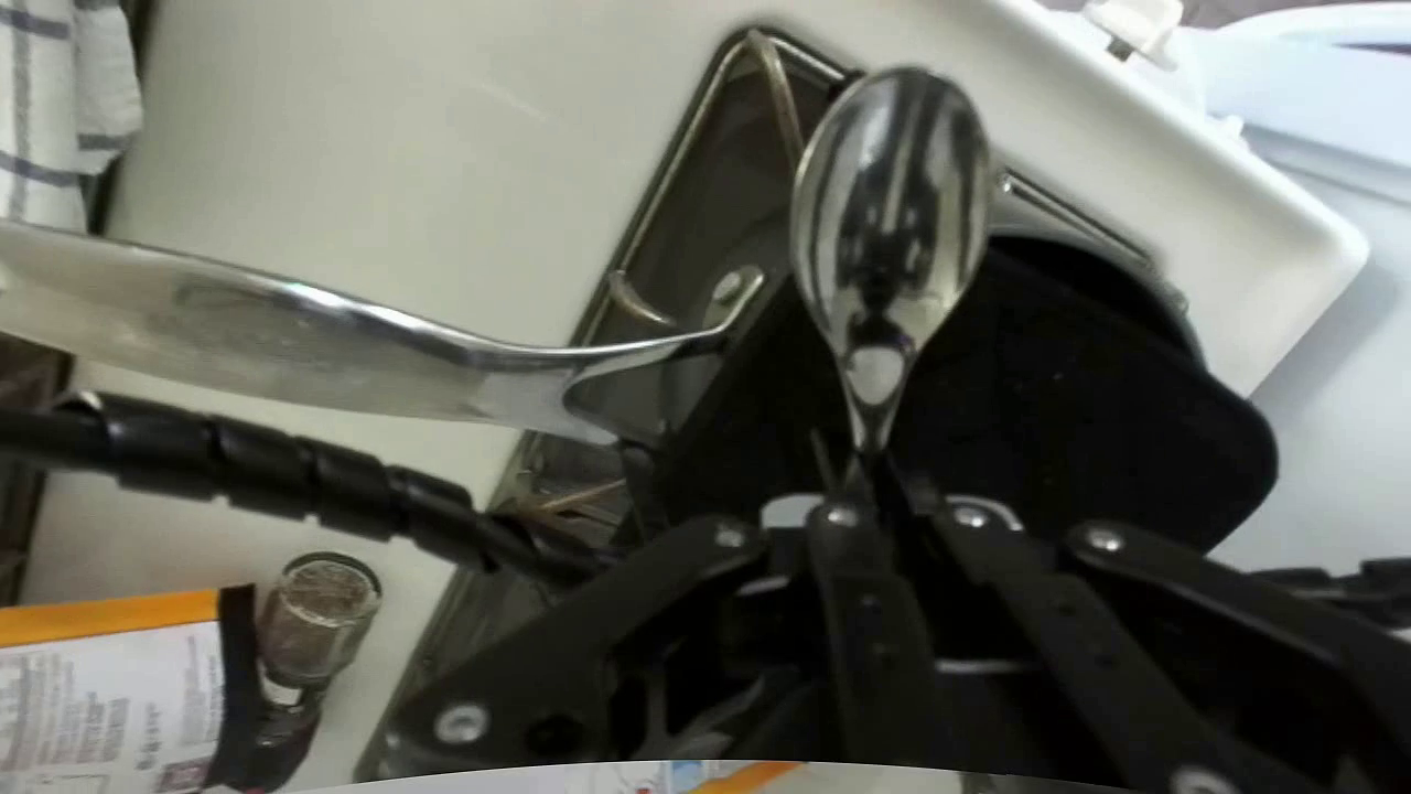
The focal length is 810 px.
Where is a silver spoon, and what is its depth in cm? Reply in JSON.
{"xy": [894, 180], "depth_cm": 13.3}
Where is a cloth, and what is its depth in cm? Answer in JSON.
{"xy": [71, 100], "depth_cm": 21.7}
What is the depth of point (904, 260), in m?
0.138
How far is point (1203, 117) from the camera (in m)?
0.332
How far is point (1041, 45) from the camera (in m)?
0.304
